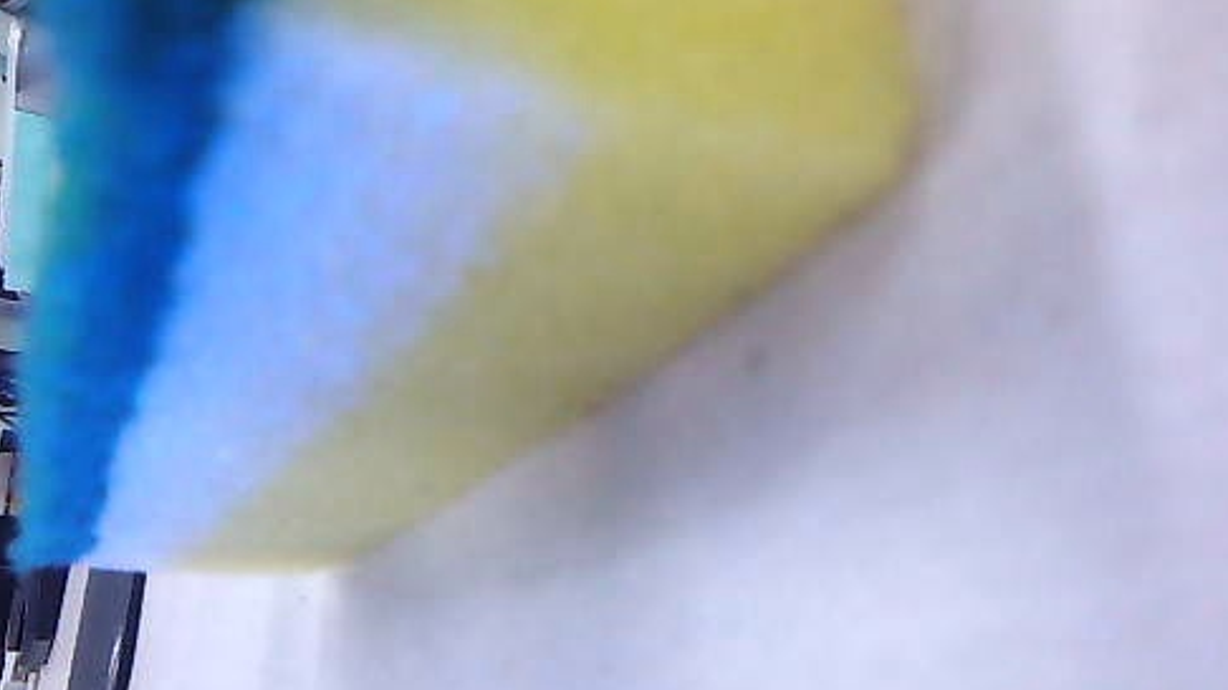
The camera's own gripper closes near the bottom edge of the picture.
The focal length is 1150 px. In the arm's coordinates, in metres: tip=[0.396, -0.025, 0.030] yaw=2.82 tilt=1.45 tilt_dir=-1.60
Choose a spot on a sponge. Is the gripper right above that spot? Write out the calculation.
Sponge: pixel (541, 39)
Spot straight below the gripper: (422, 658)
Gap right in the picture ≈ 0.072 m
Gap up in the picture ≈ -0.008 m (measured parallel to the ground, though from here the point appears above the landing spot)
Picture right, in the arm's axes = (cos(yaw), sin(yaw)) = (cos(2.82), sin(2.82)) = (-0.949, 0.316)
Picture up, in the arm's axes = (-sin(yaw), cos(yaw)) = (-0.316, -0.949)
Move = gap right · picture right + gap up · picture up = 0.072 · (-0.949, 0.316) + (-0.008) · (-0.316, -0.949) = (-0.066, 0.030) m
New position = tip + move = (0.396, -0.025) + (-0.066, 0.030) = (0.330, 0.005) m
Length of the move = √((-0.066)² + 0.030²) = 0.072 m
Lined up (within 0.02 m)? 0.072 ≥ 0.02, so no
